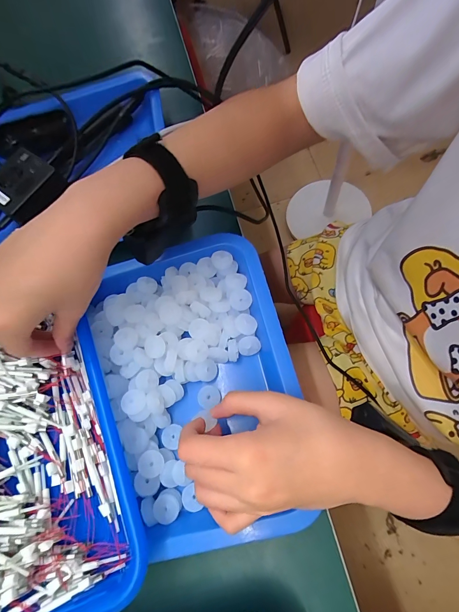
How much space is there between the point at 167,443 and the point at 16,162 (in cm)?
36.6

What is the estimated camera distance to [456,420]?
0.356m

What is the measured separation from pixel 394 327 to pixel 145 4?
79.5 cm

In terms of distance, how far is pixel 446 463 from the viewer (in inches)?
8.87

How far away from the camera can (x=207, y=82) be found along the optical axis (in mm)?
1267

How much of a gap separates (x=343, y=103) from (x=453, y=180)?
0.112 meters

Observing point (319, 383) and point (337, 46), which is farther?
point (319, 383)

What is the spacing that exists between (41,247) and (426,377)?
431 mm

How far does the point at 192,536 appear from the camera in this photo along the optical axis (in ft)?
0.742

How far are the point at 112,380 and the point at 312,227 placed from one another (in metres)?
1.272

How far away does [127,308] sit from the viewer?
30.0 centimetres

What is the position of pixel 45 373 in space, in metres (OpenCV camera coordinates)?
(-0.157, 0.059, 0.258)

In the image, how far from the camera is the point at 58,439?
0.252m

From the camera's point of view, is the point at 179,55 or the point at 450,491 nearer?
the point at 450,491

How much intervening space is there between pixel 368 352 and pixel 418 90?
312 millimetres

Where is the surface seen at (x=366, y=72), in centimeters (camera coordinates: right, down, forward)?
(10.2, -17.3, 24.1)

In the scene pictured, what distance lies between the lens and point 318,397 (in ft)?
1.380

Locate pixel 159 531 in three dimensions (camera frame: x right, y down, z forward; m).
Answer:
(-0.056, 0.180, 0.238)

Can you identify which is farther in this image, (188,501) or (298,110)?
(298,110)

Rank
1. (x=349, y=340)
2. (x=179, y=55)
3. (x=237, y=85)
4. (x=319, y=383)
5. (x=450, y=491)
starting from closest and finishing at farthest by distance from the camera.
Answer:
(x=450, y=491) < (x=319, y=383) < (x=349, y=340) < (x=179, y=55) < (x=237, y=85)

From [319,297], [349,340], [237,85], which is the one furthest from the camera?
[237,85]

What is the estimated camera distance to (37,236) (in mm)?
194

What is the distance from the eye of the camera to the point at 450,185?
273mm
